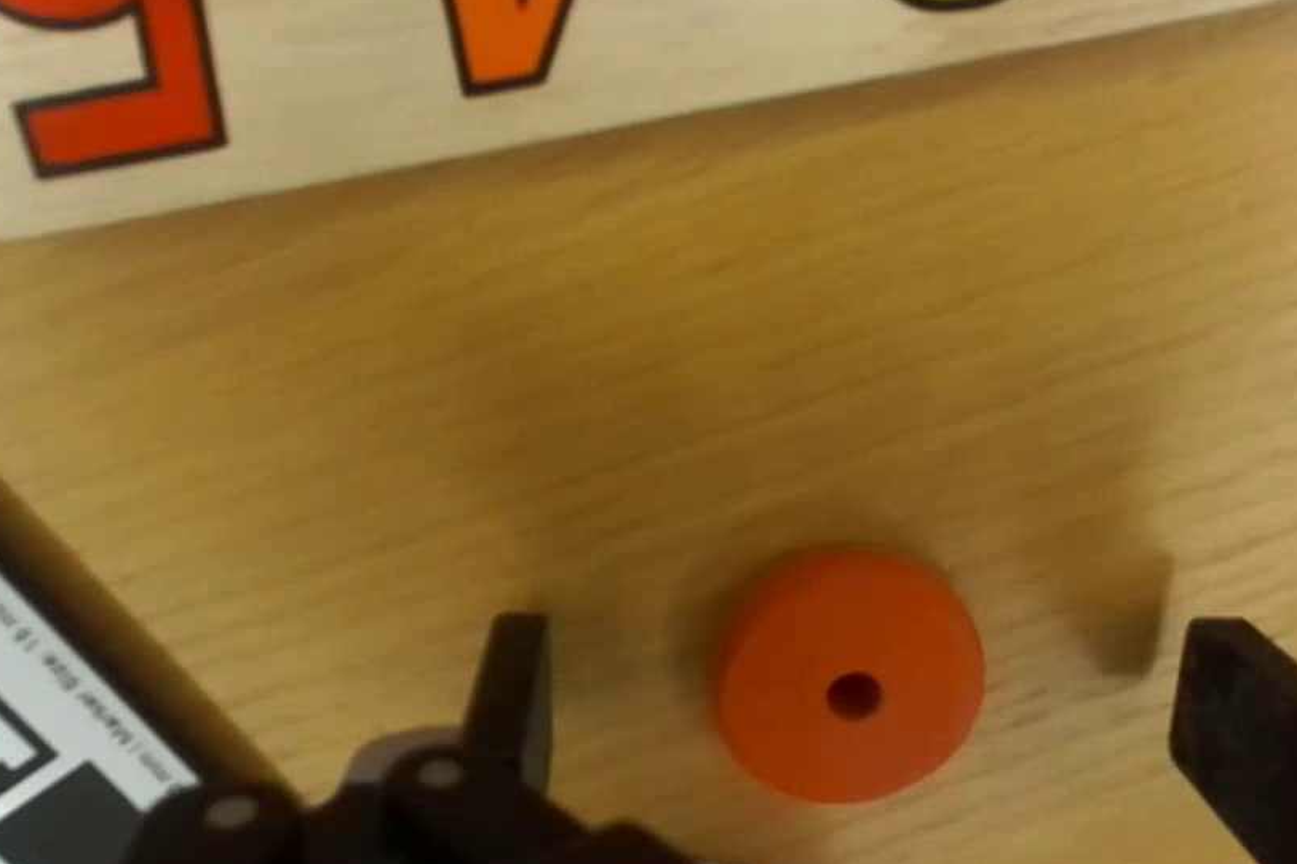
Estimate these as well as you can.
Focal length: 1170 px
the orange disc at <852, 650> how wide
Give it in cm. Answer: Width-wise, the orange disc at <852, 650> comes in at 4cm.
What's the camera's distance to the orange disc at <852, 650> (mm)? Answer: Relative to the camera, the orange disc at <852, 650> sits at a depth of 155mm.
